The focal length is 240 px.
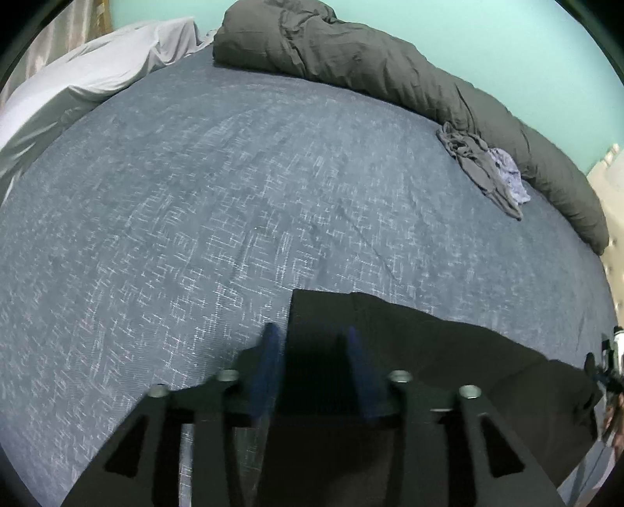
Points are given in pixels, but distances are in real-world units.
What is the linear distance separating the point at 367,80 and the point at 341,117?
6.97 inches

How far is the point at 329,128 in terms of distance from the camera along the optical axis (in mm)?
344

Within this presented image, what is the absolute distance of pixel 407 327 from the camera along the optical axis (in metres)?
0.170

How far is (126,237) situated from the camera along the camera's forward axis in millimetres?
179

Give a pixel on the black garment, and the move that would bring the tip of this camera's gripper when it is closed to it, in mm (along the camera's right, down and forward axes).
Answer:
(428, 351), offset (91, 32, 33)

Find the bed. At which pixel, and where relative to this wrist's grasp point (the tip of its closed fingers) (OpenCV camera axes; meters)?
[195, 195], offset (-0.122, -0.108, 0.092)

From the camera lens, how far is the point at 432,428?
5.1 centimetres

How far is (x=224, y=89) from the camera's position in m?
0.362

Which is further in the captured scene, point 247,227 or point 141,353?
point 247,227

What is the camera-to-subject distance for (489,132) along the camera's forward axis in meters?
0.451

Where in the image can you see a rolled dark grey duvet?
(350, 51)

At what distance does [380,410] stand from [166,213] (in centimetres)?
23.8

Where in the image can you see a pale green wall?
[487, 47]

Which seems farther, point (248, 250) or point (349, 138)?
point (349, 138)

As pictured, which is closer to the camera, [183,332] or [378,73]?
[183,332]

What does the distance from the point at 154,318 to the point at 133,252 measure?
69 millimetres

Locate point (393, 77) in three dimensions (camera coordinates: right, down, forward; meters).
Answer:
(0.185, -0.429, 0.397)

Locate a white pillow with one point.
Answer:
(97,66)

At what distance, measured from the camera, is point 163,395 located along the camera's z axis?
0.063 m

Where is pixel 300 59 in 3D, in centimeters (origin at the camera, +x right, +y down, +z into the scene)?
(-2.7, -46.1, 38.9)

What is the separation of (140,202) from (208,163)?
94 millimetres

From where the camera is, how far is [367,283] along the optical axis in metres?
0.217
